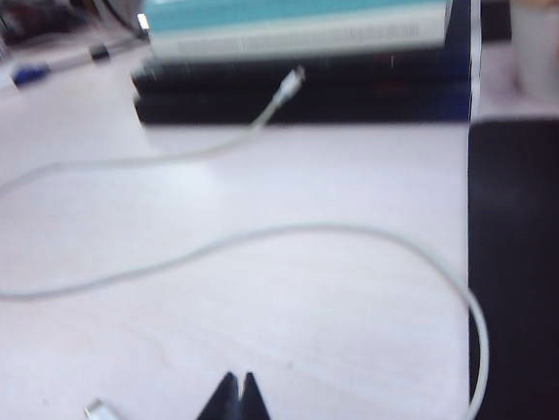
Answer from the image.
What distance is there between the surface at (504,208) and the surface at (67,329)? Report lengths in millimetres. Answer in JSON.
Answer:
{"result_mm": 258}
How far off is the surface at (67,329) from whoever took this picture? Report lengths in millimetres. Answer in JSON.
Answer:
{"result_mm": 255}
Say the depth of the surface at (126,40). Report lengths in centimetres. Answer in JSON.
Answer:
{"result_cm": 63.4}
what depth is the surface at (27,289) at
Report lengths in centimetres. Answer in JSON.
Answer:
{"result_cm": 28.7}
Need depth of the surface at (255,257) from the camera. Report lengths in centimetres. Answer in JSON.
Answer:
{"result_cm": 26.8}
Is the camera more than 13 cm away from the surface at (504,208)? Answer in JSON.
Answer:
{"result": true}
